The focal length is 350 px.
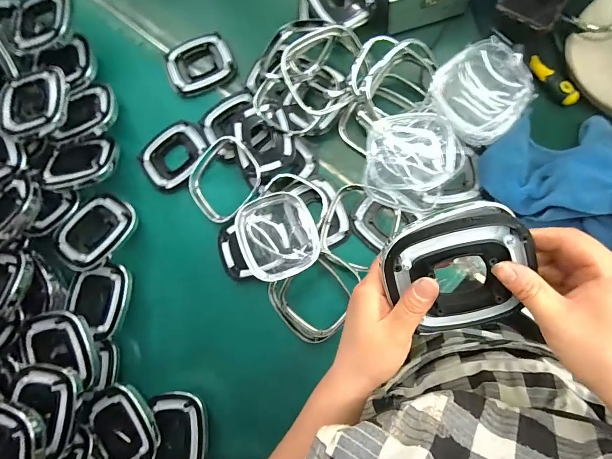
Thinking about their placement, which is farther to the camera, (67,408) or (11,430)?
(67,408)

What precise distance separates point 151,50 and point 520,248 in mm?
607

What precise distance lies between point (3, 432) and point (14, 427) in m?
0.022

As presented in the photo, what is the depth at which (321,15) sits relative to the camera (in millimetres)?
539

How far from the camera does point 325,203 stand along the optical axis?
0.514 meters

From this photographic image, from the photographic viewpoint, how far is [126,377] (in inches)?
21.73

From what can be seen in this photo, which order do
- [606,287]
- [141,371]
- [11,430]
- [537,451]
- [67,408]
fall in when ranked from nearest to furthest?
[606,287] → [537,451] → [11,430] → [67,408] → [141,371]

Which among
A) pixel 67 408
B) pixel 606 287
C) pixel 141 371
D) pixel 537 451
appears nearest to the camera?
pixel 606 287

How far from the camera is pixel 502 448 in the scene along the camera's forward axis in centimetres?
24.8

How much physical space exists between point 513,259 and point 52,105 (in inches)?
24.66

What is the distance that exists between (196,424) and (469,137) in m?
0.544

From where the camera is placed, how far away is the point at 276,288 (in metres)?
0.535

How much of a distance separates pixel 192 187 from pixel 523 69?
486 mm

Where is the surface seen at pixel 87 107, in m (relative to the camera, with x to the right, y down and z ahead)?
(-0.337, -0.191, 0.584)

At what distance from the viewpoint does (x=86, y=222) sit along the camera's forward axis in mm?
581

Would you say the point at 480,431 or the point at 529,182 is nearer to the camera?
the point at 480,431

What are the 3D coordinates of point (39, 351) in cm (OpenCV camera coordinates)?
(-36.4, 16.7, 52.0)

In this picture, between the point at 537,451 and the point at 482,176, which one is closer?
the point at 537,451

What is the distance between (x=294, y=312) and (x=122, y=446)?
11.69 inches

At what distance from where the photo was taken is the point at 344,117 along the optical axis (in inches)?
20.95

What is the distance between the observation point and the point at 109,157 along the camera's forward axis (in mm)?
570

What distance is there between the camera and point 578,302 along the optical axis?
0.222m

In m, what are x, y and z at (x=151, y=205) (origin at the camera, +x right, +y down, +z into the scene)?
(-0.242, -0.038, 0.587)
